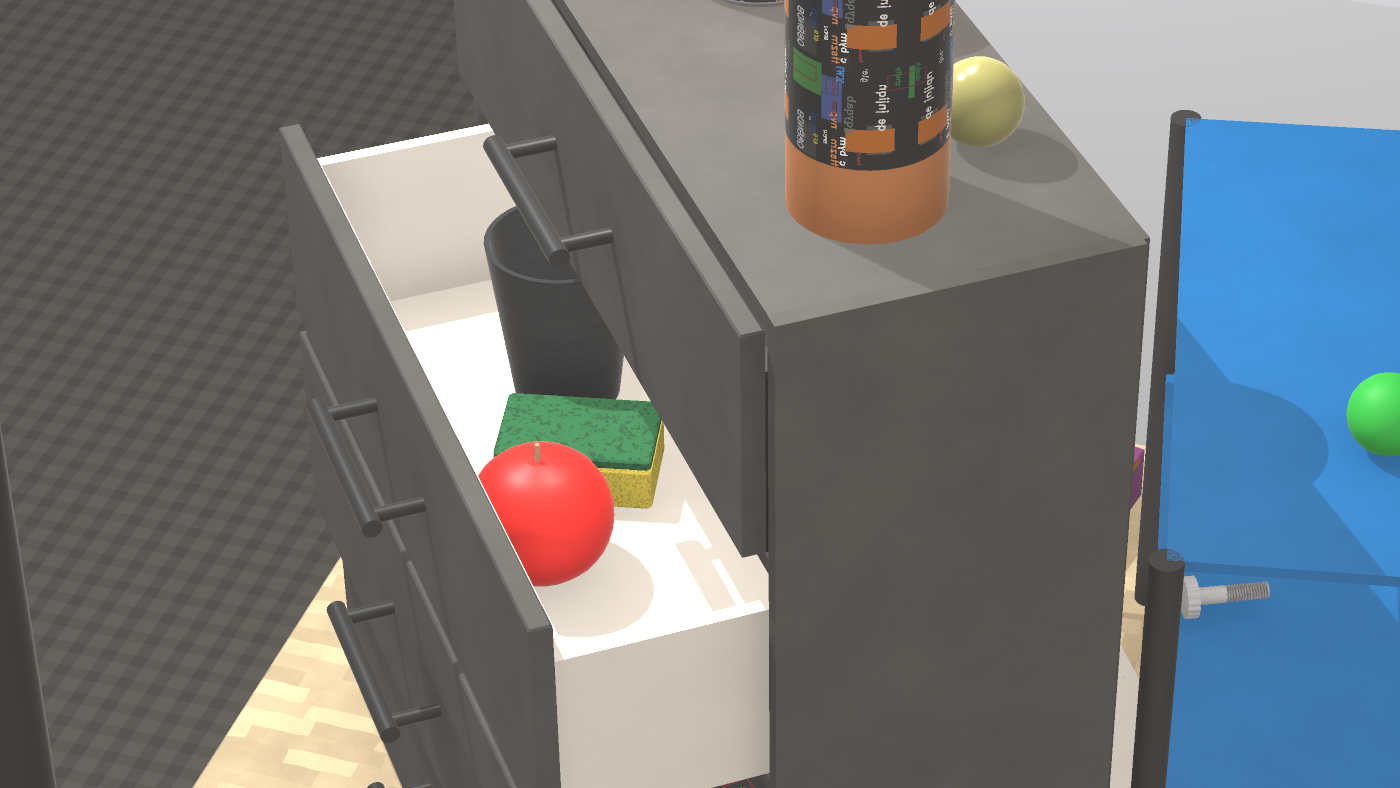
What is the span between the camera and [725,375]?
1.617 meters

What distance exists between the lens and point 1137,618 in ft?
7.494

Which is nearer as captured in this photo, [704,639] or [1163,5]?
[704,639]

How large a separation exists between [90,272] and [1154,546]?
1735mm

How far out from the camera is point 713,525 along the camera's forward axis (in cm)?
189.8

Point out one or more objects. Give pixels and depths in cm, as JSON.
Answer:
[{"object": "bolt", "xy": [1217, 595], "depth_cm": 199.0}, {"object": "sponge", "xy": [596, 435], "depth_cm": 191.0}]

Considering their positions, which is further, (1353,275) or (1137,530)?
(1137,530)

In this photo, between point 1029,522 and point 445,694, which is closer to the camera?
point 1029,522

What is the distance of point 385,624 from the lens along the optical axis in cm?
200.5

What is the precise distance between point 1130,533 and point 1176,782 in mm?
478

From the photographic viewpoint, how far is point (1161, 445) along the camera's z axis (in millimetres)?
2215

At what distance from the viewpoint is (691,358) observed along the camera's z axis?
166.6cm

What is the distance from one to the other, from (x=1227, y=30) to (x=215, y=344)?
1.501 meters

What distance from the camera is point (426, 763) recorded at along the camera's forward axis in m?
2.049

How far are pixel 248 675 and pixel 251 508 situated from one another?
242 mm

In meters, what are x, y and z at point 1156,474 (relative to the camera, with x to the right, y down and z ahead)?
(0.286, 0.050, 2.229)

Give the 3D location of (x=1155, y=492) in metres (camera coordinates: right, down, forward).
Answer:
(0.286, 0.062, 2.237)

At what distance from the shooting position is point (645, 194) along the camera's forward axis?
168.1cm
